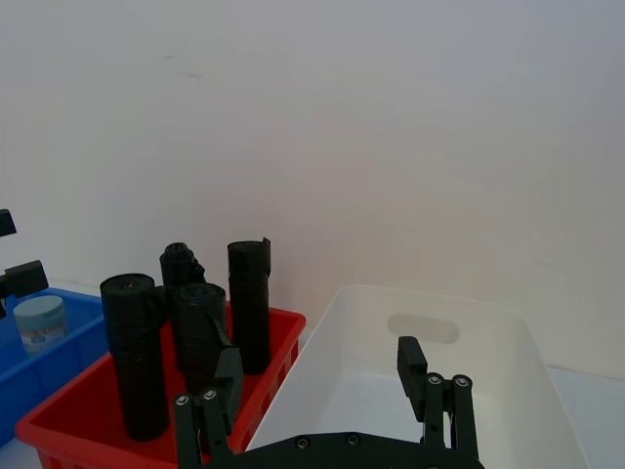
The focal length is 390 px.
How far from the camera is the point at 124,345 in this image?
33.6 centimetres

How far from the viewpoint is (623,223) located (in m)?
0.42

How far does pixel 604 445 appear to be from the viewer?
38.0 centimetres

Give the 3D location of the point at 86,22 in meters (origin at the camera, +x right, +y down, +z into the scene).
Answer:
(-0.312, -0.296, 0.531)

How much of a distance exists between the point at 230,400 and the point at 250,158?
41.7 centimetres

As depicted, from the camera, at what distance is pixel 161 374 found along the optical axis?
1.198ft

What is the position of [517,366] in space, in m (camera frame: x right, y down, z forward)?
(0.210, 0.134, 0.388)

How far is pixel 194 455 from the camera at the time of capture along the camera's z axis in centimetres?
12.1

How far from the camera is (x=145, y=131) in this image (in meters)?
0.56

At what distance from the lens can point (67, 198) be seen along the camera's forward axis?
0.64 metres

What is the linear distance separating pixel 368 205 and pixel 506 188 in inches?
6.39

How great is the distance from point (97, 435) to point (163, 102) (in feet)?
1.36

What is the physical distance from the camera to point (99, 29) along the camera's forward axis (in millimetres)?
529

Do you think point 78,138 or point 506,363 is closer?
point 506,363

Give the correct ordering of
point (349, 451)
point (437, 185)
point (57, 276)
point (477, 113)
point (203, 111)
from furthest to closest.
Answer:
point (57, 276) → point (203, 111) → point (437, 185) → point (477, 113) → point (349, 451)

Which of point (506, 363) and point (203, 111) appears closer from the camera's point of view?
point (506, 363)

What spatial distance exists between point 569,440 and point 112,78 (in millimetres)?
653

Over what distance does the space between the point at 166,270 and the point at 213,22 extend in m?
0.31

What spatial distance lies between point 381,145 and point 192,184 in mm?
277

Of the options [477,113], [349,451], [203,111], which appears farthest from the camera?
[203,111]

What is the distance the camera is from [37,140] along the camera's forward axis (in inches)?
24.36

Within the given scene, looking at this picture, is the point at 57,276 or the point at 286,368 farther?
the point at 57,276

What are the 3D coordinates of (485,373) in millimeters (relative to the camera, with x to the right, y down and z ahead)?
(197, 156, 429)
